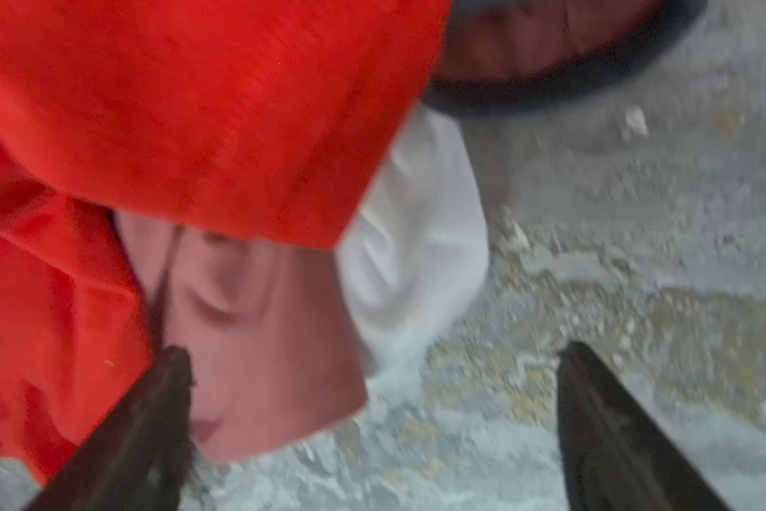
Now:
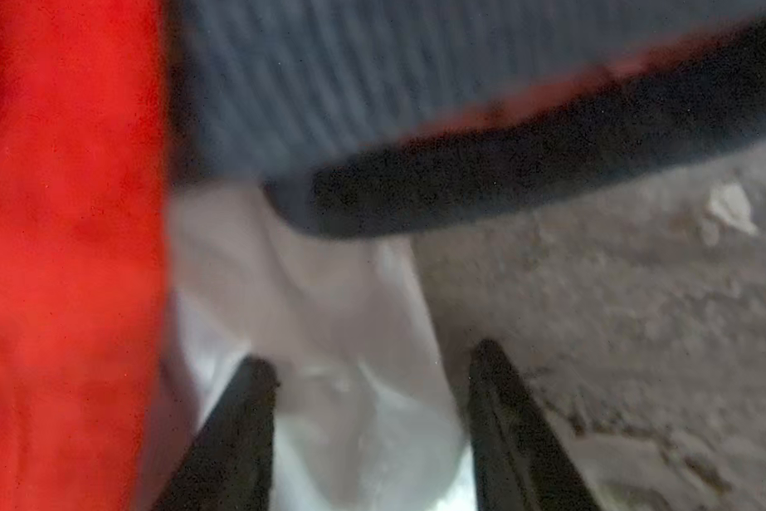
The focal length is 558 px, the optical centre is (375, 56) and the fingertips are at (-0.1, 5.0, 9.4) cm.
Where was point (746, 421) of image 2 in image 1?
[643, 234]
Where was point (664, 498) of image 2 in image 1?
[600, 285]
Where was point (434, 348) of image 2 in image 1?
[477, 201]
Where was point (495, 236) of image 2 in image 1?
[512, 145]
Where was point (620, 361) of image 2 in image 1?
[578, 209]
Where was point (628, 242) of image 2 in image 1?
[584, 142]
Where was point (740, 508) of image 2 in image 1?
[640, 284]
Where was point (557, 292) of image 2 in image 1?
[545, 174]
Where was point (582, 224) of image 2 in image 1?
[559, 134]
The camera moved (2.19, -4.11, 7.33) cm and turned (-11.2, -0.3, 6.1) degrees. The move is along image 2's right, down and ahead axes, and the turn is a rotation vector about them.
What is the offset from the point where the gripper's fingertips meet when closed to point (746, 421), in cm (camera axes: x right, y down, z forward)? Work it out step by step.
Match in image 1: (643, 234)
Lens distortion: small
Corrected for the turn = (643, 234) rotated by (11.2, 0.3, -6.1) degrees = (648, 92)
Shift in y = 92 − 421 = -329 px
Pixels from centre = 92 − 56 = 36 px
Depth = (focal length × move down − pixels from centre × move ahead) ÷ shift = (558 × (-4.11) − 36 × 7.33) ÷ (-329) = (-2293.38 − 263.88) ÷ (-329) = -2557.26 ÷ (-329) = 7.8 cm
Right of the camera ≈ 5.2 cm
Down from the camera ≈ 4.8 cm
From the fingertips = (right, down, depth) − fingertips = (5.2, 4.8, 7.8) − (-0.1, 5.0, 9.4) = (5.3, -0.2, -1.6) cm
If I closed now, would that point be between the fingertips? no
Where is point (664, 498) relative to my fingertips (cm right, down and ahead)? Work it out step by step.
Match in image 1: (600, 285)
Lens distortion: small
Corrected for the turn = (600, 285) rotated by (11.2, 0.3, -6.1) degrees = (608, 143)
Shift in y = 143 − 498 = -355 px
Pixels from centre = 143 − 56 = 87 px
Depth = (focal length × move down − pixels from centre × move ahead) ÷ shift = (558 × (-4.11) − 87 × 7.33) ÷ (-355) = (-2293.38 − 637.71) ÷ (-355) = -2931.09 ÷ (-355) = 8.3 cm
Right of the camera ≈ 4.3 cm
Down from the camera ≈ 6.1 cm
From the fingertips = (right, down, depth) − fingertips = (4.3, 6.1, 8.3) − (-0.1, 5.0, 9.4) = (4.4, 1.1, -1.1) cm
If I closed now, would that point be between the fingertips? maybe
